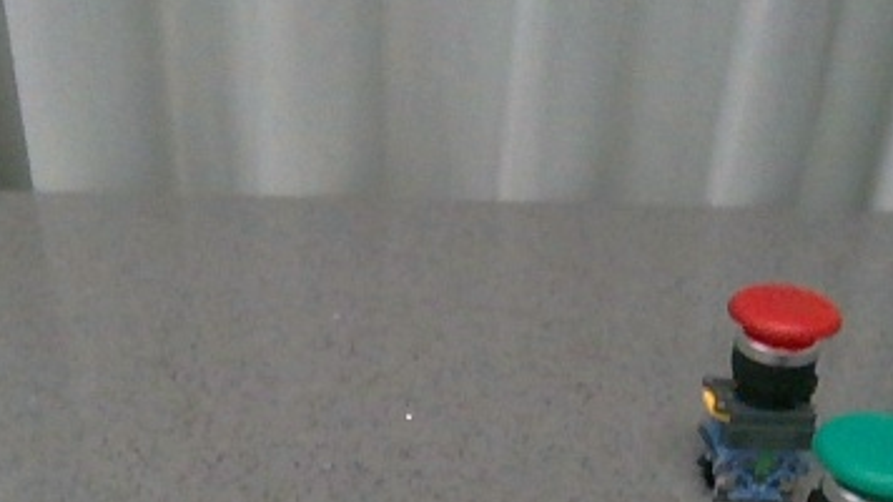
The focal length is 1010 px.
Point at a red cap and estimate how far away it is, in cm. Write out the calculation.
Pixel: (778, 317)
Edge pixels: (733, 317), (841, 317)
Size in the image = 841 - 733 = 108 px
True size ≈ 3.6 cm
Depth = focal length * true size / size in the image = 1010 * 3.6 / 108 = 33.7 cm
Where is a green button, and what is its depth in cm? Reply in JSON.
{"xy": [889, 458], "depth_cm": 26.5}
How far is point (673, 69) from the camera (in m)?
0.64
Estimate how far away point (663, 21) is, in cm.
62.7
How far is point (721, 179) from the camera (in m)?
0.66
